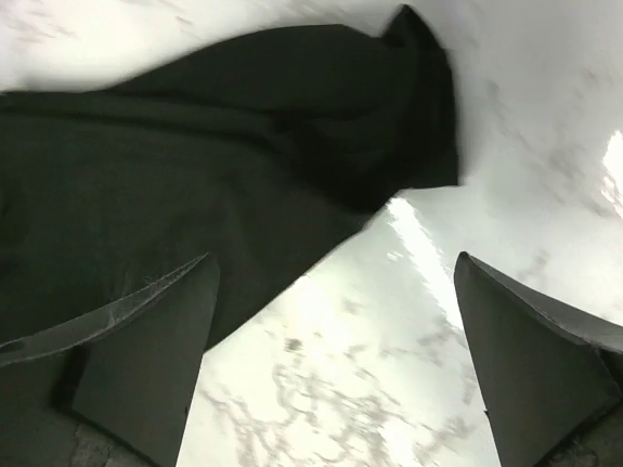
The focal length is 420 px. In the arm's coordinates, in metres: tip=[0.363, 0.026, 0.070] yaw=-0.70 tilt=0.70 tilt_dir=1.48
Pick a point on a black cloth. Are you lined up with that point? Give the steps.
Black cloth: pixel (251, 152)
Spot straight below the gripper: (385, 221)
Offset right in the image ≈ -0.067 m
Offset up in the image ≈ 0.028 m
Image right, in the arm's axes = (cos(yaw), sin(yaw)) = (cos(-0.70), sin(-0.70)) = (0.765, -0.644)
Image up, in the arm's axes = (-sin(yaw), cos(yaw)) = (0.644, 0.765)
Move = offset right × image right + offset up × image up = -0.067 × (0.765, -0.644) + 0.028 × (0.644, 0.765) = (-0.033, 0.065) m
Target = tip + move = (0.363, 0.026) + (-0.033, 0.065) = (0.330, 0.091) m
Distance to move = √((-0.033)² + 0.065²) = 0.073 m
Lined up (within 0.02 m)? 0.073 ≥ 0.02, so no
